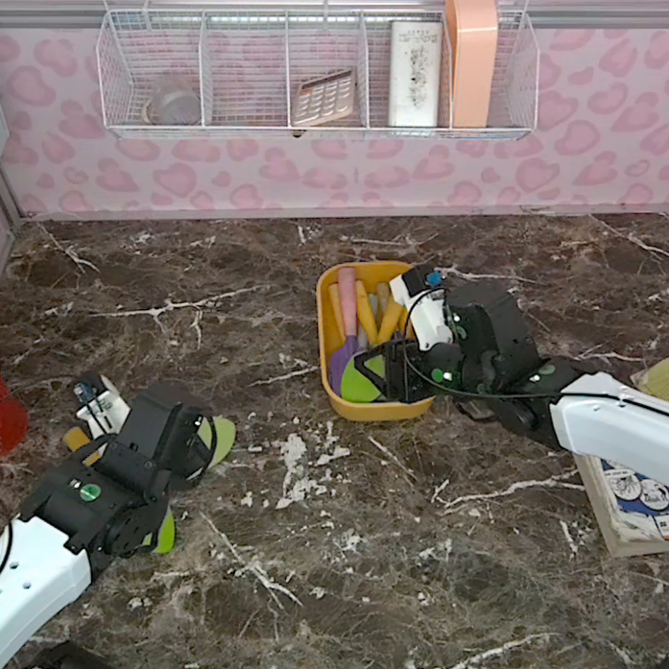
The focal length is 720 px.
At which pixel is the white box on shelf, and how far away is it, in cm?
(415, 47), 93.6 cm
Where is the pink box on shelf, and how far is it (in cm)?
(474, 17), 82.8 cm
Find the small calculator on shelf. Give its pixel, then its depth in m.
(329, 96), 0.960 m
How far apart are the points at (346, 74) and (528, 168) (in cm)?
39.0
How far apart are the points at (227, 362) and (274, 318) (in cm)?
10.2
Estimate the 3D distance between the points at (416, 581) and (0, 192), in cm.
90.0
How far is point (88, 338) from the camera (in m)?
1.078
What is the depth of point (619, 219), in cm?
123.6
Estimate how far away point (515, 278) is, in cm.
114.6
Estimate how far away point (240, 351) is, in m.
1.059
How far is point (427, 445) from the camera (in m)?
0.963
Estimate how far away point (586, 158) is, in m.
1.195
